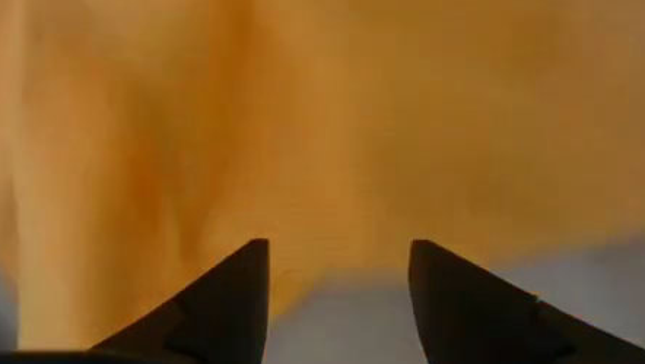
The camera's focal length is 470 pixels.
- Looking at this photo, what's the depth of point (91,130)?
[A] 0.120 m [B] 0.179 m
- B
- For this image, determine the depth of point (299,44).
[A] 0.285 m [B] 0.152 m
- B
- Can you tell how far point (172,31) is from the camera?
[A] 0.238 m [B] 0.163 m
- B
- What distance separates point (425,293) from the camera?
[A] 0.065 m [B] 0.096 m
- B
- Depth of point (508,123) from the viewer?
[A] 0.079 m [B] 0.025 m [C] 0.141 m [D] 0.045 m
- C
